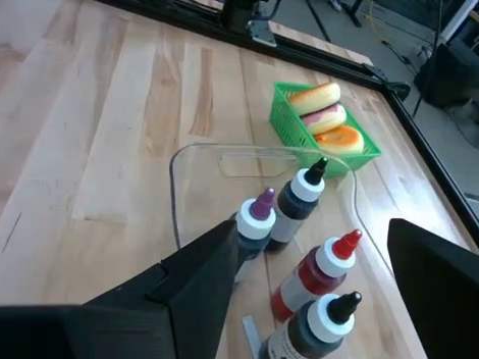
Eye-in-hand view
Horizontal and vertical move so the jaws point at the cap at pixel 344,246?
A. right: 29 mm, then up: 73 mm
B. left: 29 mm, then up: 73 mm
C. left: 29 mm, then down: 73 mm
D. right: 29 mm, then down: 73 mm

D.

which way to nudge the arm for the purple-capped bottle at pixel 256,214, left or right
A. right
B. left

B.

How far are you from the red bottle at pixel 317,275? Measure from the fingertips.
A. 87 mm
B. 150 mm

B.

Forward gap along the approach axis between gripper tips and the cap at pixel 344,246?
A. 209 mm
B. 112 mm

B.

I need the approach-axis distance from the fingertips to the purple-capped bottle at pixel 256,214.
A. 115 mm
B. 31 mm
C. 59 mm

A.

